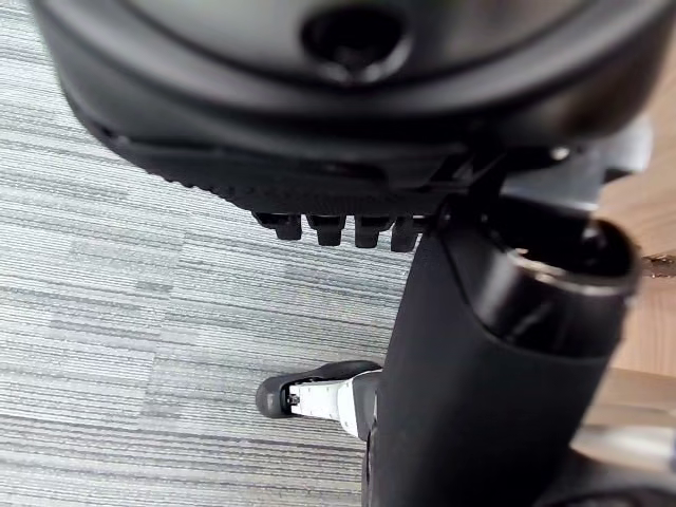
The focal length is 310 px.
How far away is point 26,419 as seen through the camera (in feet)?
1.321

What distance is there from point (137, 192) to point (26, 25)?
1.102 ft

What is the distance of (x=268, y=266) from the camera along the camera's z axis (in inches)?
19.15

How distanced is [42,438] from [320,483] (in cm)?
37.2

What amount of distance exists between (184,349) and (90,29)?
0.484 metres

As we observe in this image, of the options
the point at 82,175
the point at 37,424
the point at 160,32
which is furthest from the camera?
the point at 82,175

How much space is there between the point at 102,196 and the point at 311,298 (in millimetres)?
339

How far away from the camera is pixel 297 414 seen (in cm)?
41.8

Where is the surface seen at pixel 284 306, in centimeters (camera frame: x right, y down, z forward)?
(-10.3, 5.5, 48.1)

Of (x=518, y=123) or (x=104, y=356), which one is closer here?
(x=518, y=123)

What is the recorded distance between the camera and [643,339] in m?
0.447

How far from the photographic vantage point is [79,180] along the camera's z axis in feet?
1.503

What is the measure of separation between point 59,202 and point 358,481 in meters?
0.588

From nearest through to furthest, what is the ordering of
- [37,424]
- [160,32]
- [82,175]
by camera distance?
[160,32], [37,424], [82,175]

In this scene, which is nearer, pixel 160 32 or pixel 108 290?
pixel 160 32

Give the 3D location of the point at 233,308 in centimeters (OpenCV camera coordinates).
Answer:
(-17.6, 5.6, 46.9)

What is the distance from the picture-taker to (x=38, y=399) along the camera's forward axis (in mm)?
409

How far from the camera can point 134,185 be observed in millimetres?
470

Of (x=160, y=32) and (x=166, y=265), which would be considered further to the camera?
(x=166, y=265)

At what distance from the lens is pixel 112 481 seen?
40.9cm

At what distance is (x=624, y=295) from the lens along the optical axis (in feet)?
0.146

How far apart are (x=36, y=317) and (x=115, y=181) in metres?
0.216

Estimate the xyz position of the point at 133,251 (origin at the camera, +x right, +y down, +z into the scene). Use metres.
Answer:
(-0.318, -0.028, 0.458)
